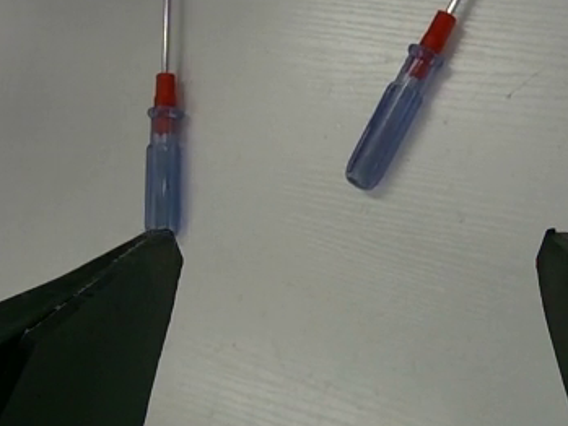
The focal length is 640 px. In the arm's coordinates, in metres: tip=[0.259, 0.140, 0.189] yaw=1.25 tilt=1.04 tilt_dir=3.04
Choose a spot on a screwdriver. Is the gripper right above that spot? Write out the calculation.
Screwdriver: pixel (394, 116)
Spot straight below the gripper: (494, 247)
Error right in the image ~ -0.047 m
Error up in the image ~ 0.069 m
Image right, in the arm's axes = (cos(yaw), sin(yaw)) = (cos(1.25), sin(1.25)) = (0.315, 0.949)
Image up, in the arm's axes = (-sin(yaw), cos(yaw)) = (-0.949, 0.315)
Move = error right * image right + error up * image up = -0.047 * (0.315, 0.949) + 0.069 * (-0.949, 0.315) = (-0.080, -0.023) m
New position = tip + move = (0.259, 0.140) + (-0.080, -0.023) = (0.179, 0.117) m
Distance to move = sqrt((-0.080)**2 + (-0.023)**2) = 0.083 m
Lined up (within 0.02 m)? 0.083 >= 0.02, so no
